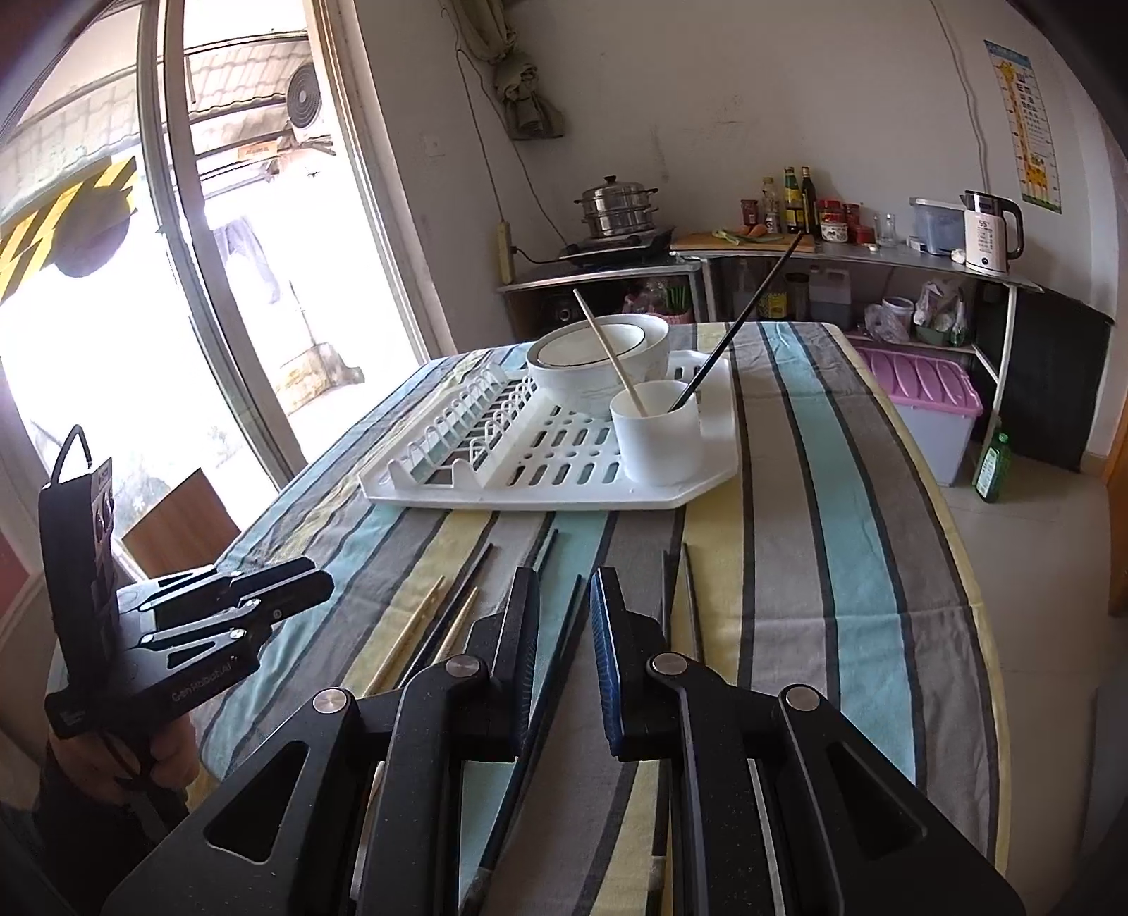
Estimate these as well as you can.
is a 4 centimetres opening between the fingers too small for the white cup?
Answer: yes
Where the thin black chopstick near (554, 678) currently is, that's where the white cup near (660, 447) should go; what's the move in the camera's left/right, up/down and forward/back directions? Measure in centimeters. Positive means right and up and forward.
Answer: -7.6, -13.7, -8.0
